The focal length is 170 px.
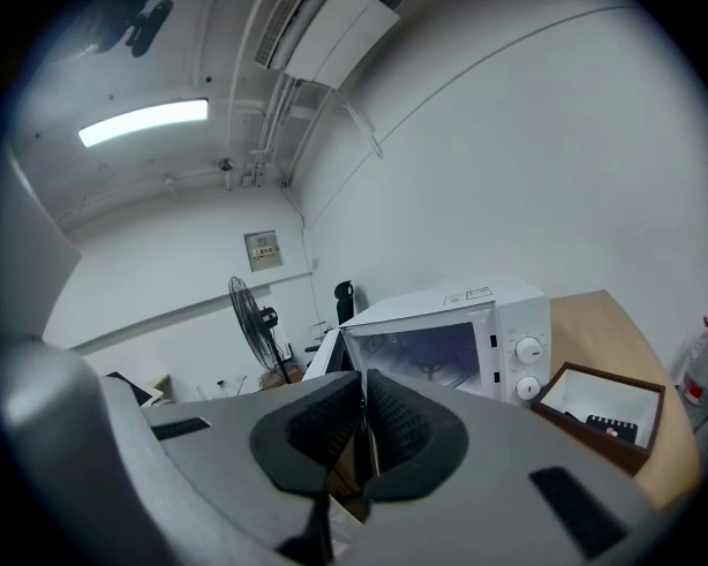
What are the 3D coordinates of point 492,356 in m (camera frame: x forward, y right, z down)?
(0.264, 0.262, 0.141)

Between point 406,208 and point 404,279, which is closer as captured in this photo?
point 406,208

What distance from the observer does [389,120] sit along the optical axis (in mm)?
1161

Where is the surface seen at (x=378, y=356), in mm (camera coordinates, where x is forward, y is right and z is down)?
(581, 85, 258)

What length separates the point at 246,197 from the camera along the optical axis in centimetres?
251.6

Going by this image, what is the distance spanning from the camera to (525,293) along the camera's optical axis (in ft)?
0.743

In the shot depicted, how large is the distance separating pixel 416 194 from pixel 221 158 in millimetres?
2434

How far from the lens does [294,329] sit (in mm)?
2690

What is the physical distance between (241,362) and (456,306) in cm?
285.9

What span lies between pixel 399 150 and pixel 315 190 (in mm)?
1541

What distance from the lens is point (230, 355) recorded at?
84.12 inches

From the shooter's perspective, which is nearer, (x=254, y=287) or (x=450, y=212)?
(x=450, y=212)

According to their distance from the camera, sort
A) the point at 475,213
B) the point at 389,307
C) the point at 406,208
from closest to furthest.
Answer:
the point at 389,307 < the point at 475,213 < the point at 406,208

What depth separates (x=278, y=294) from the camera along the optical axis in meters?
2.642

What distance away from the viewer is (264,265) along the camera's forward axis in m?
2.571

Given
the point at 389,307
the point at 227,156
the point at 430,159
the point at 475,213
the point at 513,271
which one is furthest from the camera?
the point at 227,156

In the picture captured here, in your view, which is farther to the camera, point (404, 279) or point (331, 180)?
point (331, 180)

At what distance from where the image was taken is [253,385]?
2.203m

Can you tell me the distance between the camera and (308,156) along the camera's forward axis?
2.276m

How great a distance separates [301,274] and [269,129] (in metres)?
2.177

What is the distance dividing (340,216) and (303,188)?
3.899ft

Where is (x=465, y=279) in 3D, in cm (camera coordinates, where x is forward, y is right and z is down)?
(105.7, 74.7, -2.3)

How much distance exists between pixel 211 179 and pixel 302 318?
2687 millimetres
